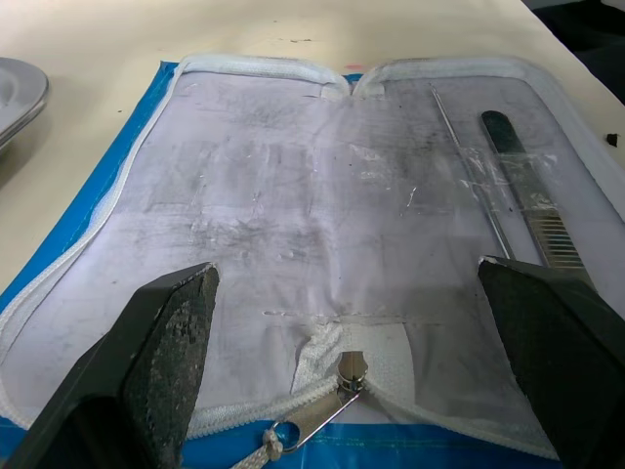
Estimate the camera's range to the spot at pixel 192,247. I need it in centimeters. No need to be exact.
12

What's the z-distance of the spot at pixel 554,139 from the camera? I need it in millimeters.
149

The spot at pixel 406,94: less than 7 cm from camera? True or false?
False

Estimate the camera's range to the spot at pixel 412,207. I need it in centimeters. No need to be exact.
13

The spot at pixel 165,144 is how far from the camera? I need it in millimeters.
155

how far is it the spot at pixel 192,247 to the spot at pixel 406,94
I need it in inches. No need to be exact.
5

